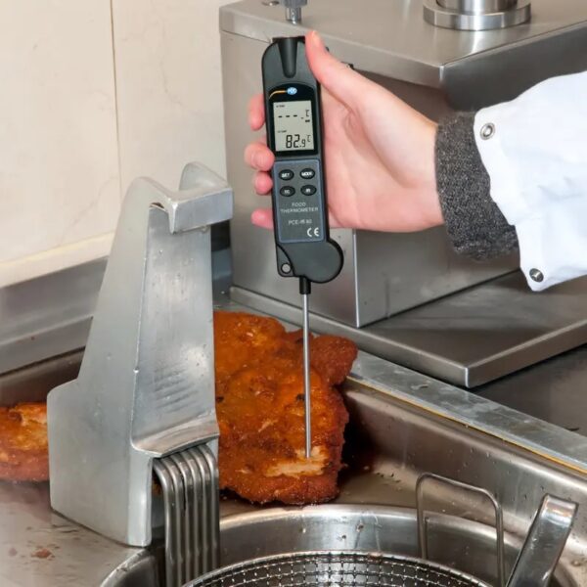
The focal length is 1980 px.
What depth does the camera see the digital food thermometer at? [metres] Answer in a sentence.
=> The digital food thermometer sits 1.25 metres from the camera.
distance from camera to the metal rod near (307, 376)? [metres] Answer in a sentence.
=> By my estimate, the metal rod near (307, 376) is 1.28 metres from the camera.
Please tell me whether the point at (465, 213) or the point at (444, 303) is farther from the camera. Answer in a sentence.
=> Seen from the camera, of the point at (465, 213) and the point at (444, 303) the further one is the point at (444, 303).
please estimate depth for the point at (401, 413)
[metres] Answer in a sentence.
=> The point at (401, 413) is at a depth of 1.31 metres.
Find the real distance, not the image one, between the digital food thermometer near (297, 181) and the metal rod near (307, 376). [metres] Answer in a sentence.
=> Measured in 3D, the distance from the digital food thermometer near (297, 181) to the metal rod near (307, 376) is 0.13 metres.
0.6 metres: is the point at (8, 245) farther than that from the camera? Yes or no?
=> yes
